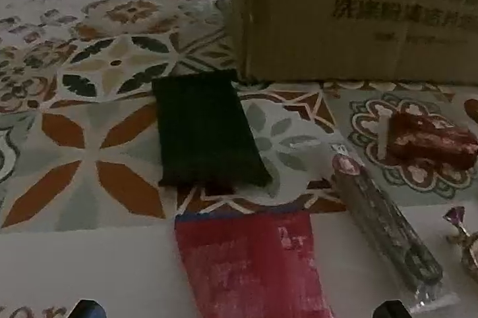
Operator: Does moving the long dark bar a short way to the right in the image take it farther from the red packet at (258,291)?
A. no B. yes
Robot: B
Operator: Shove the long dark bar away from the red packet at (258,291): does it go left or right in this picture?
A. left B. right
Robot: B
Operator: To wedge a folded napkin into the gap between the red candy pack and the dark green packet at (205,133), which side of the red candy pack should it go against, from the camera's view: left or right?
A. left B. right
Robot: A
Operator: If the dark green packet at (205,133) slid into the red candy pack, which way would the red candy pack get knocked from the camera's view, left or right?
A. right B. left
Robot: A
